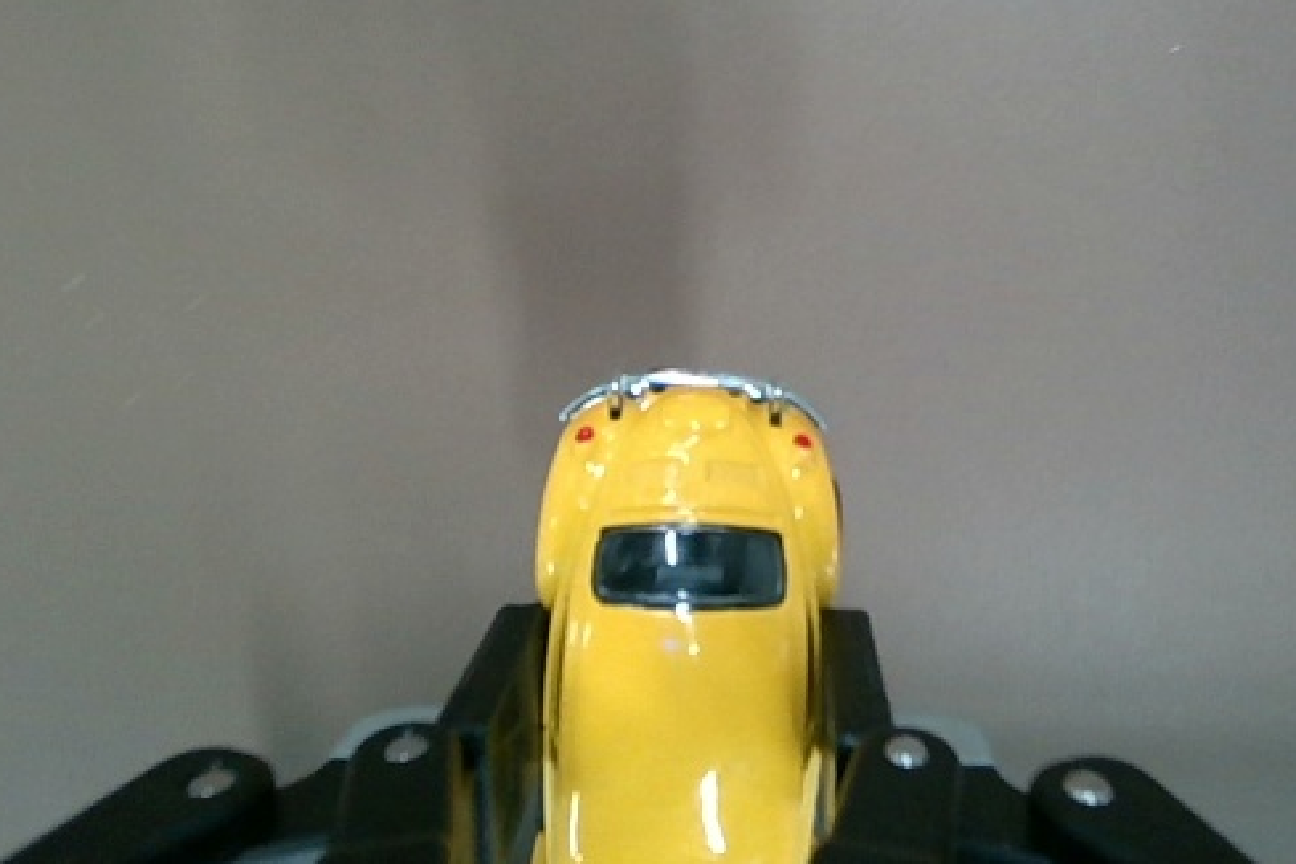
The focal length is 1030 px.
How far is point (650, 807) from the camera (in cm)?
13.6
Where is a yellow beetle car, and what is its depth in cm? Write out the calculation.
Position in the image: (687, 523)
Edge pixels: (547, 647), (820, 653)
Span in the image = sqrt((820 - 547)^2 + (653 - 647)^2) = 273 px
Physical span ≈ 3.8 cm
Distance from the camera = focal length * physical span / span in the image = 1030 * 3.8 / 273 = 14.3 cm
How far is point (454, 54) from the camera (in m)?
0.28
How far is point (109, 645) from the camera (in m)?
0.30
